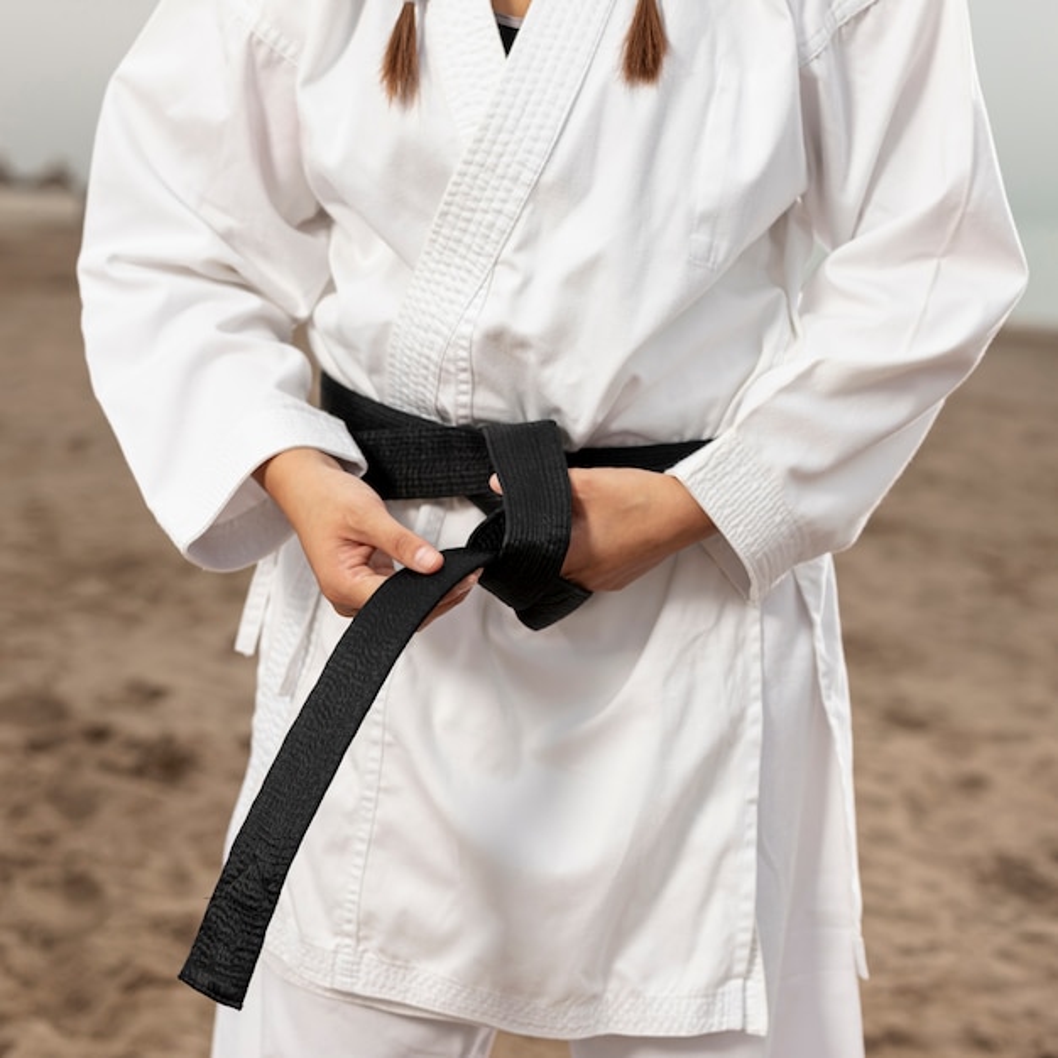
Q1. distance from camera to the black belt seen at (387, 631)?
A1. The black belt seen at (387, 631) sits about 5.7 ft away.

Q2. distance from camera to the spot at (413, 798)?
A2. The spot at (413, 798) sits about 6.3 ft away.

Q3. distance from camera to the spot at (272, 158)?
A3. The spot at (272, 158) sits about 6.4 ft away.

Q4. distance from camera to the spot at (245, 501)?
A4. The spot at (245, 501) sits about 6.3 ft away.

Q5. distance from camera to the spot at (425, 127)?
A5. The spot at (425, 127) sits about 6.0 ft away.

